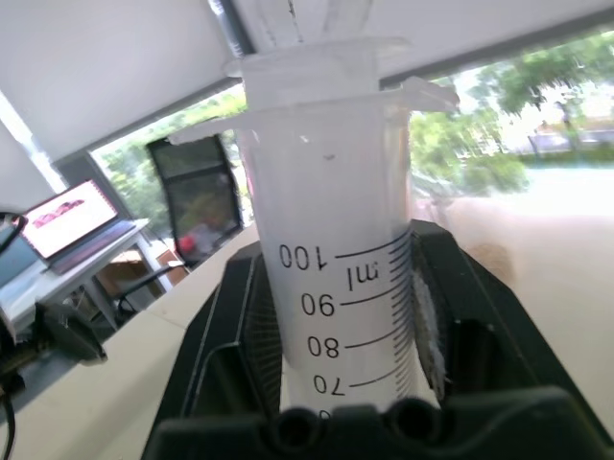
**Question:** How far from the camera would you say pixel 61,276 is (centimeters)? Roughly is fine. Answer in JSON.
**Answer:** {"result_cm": 129}

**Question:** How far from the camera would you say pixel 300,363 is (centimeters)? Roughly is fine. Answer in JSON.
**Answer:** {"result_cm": 8}

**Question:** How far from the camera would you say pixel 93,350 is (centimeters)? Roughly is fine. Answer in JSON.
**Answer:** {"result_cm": 23}

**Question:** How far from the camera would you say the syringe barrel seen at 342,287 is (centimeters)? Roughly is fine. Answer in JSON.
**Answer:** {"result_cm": 7}

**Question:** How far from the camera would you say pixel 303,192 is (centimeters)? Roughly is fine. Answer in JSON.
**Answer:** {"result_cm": 7}

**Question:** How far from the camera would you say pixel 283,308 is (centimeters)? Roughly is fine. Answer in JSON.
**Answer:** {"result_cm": 8}

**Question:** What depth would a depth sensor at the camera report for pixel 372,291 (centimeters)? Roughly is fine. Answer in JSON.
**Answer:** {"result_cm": 7}

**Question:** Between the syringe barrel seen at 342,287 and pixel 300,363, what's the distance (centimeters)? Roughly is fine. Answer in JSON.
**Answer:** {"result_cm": 2}

